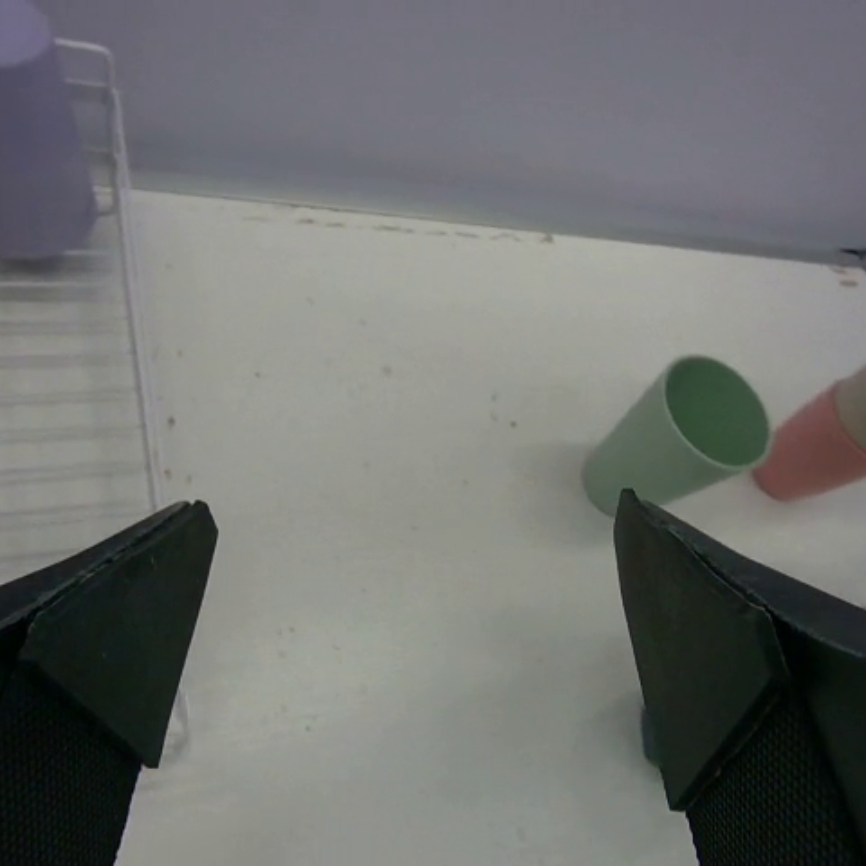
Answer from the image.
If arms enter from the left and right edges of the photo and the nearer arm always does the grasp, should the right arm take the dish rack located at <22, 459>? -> No
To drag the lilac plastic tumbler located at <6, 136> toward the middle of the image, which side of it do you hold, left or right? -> Right
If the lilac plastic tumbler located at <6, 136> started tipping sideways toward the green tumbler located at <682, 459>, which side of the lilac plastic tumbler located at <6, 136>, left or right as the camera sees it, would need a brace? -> Right
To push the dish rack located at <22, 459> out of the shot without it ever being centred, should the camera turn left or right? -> Right
